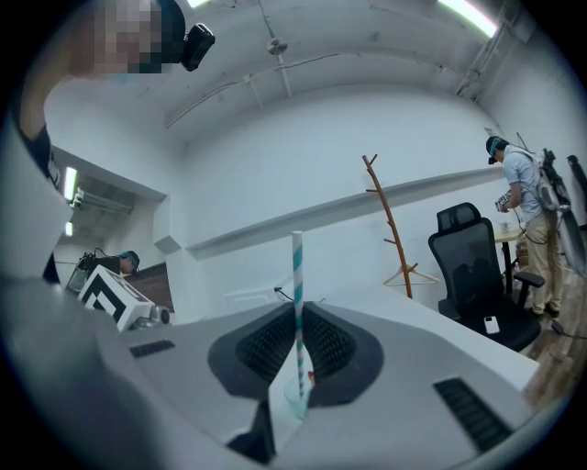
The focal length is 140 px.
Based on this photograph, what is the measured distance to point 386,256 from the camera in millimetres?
1038

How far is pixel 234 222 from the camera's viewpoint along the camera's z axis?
1.175 m

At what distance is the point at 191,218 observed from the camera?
128.8 cm

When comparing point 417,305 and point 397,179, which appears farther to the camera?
point 397,179

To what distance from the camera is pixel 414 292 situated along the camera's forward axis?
2.930ft

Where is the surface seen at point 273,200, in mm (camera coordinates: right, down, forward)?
(-204, -275, 1137)

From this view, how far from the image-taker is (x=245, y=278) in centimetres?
122.5

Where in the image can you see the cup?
(294, 396)

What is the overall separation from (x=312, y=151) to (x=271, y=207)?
637mm

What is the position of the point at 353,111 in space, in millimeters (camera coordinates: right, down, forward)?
(596, -1307, 1141)

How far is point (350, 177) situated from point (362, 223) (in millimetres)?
398

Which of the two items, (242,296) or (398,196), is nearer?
(242,296)

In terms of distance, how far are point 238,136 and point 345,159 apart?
1.222 metres

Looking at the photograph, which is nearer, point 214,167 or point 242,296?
point 242,296

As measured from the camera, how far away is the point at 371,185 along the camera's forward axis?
39.81 inches

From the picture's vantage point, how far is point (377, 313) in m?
0.546

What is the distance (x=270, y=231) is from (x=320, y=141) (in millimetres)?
967

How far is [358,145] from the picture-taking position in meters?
1.080

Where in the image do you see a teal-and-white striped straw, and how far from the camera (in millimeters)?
(297,275), 100 millimeters
